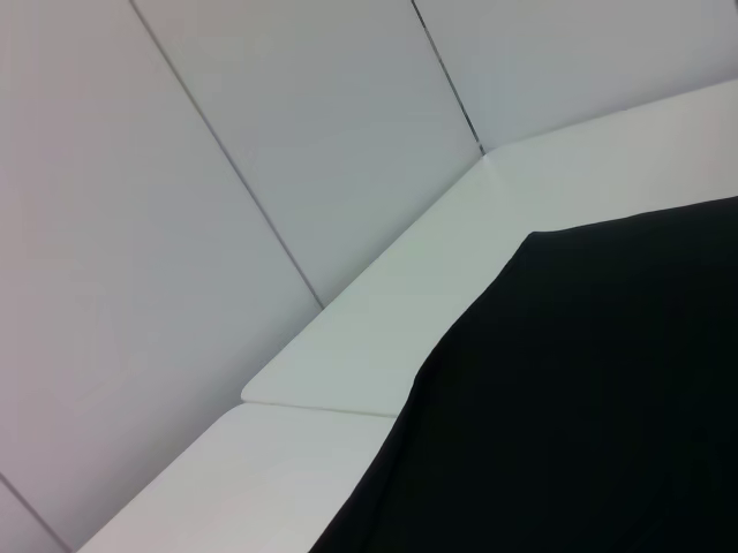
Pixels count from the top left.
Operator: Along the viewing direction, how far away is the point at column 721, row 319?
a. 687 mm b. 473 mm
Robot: b. 473 mm
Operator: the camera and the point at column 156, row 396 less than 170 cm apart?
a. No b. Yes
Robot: b. Yes
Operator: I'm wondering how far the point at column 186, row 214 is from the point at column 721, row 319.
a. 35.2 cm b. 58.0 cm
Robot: b. 58.0 cm
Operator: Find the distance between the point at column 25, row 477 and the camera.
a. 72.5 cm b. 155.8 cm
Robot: a. 72.5 cm
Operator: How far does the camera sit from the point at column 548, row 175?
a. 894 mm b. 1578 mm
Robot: a. 894 mm
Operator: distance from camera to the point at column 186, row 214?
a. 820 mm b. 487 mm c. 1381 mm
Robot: a. 820 mm
